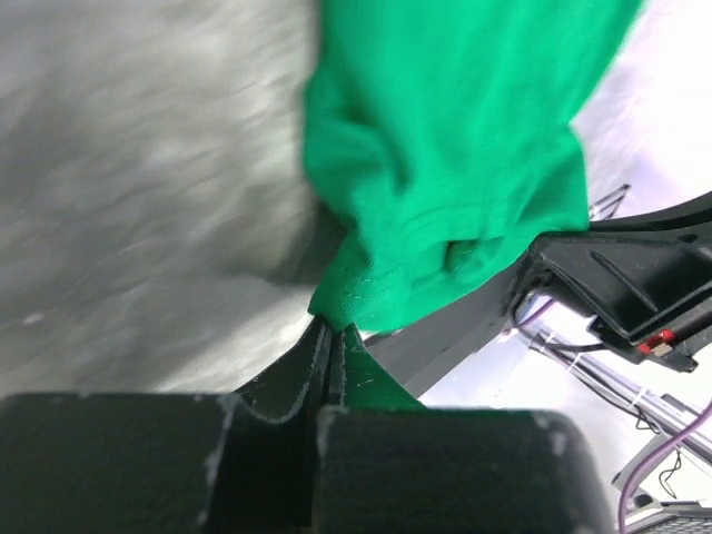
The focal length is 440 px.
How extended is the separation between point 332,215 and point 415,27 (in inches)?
2.52

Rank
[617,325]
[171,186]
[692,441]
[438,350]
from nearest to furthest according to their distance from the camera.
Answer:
[171,186]
[617,325]
[438,350]
[692,441]

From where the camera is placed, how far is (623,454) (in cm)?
75.1

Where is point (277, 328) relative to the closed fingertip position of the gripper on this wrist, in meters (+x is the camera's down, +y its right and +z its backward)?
(0.005, -0.024, -0.018)

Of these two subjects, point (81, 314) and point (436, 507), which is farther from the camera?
point (81, 314)

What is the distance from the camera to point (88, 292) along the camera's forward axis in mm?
101

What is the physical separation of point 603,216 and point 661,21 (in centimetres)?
35.7

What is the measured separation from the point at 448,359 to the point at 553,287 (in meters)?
0.165

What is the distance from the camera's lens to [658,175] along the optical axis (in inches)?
24.89

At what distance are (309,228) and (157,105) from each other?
2.67 inches

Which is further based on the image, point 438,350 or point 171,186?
point 438,350

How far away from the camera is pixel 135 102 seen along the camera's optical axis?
0.283ft

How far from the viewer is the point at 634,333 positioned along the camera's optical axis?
0.256 m

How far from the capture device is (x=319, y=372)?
0.095 metres

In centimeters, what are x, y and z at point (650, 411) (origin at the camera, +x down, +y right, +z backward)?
(23.0, 48.3, -70.2)

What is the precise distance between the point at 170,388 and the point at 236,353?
0.98 inches

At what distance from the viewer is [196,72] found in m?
0.092

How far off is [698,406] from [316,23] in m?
0.834

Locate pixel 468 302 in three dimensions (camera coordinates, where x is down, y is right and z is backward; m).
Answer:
(0.025, 0.088, -0.335)

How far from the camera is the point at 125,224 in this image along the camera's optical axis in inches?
3.89

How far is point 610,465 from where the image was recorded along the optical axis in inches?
30.35

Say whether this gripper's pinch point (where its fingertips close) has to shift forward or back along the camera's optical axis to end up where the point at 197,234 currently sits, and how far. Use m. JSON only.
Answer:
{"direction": "back", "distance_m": 0.034}

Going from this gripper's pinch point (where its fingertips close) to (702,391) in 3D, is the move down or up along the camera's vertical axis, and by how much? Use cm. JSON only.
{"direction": "down", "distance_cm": 16.9}

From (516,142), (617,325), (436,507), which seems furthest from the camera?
(617,325)

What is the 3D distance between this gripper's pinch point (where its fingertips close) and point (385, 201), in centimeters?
4.5

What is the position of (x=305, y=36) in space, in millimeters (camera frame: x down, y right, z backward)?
(-58, -12, -106)
